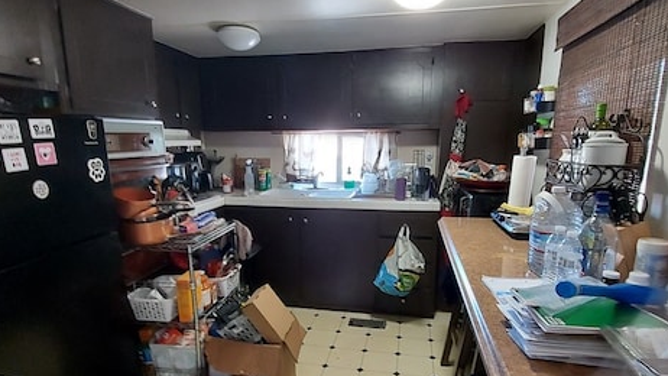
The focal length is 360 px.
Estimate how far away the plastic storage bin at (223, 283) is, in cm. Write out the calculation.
Opposite edges: (240, 264), (214, 301)
Physical span ~ 26.8 cm
Span in pixels = sqrt((240 - 214)**2 + (301 - 264)**2) = 45 px
Depth = focal length * physical span / span in pixels = 360 * 26.8 / 45 = 214.4 cm
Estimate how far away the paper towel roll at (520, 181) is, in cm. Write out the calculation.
Opposite edges: (525, 154), (518, 207)
Physical span ~ 27.2 cm
Span in pixels = sqrt((525 - 518)**2 + (207 - 154)**2) = 53 px
Depth = focal length * physical span / span in pixels = 360 * 27.2 / 53 = 184.8 cm
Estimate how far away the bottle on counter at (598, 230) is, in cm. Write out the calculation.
Opposite edges: (595, 195), (602, 280)
Physical span ~ 25.7 cm
Span in pixels = sqrt((602 - 595)**2 + (280 - 195)**2) = 85 px
Depth = focal length * physical span / span in pixels = 360 * 25.7 / 85 = 108.8 cm
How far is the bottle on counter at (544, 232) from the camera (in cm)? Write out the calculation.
Opposite edges: (552, 192), (540, 277)
Physical span ~ 28.5 cm
Span in pixels = sqrt((552 - 540)**2 + (277 - 192)**2) = 86 px
Depth = focal length * physical span / span in pixels = 360 * 28.5 / 86 = 119.3 cm
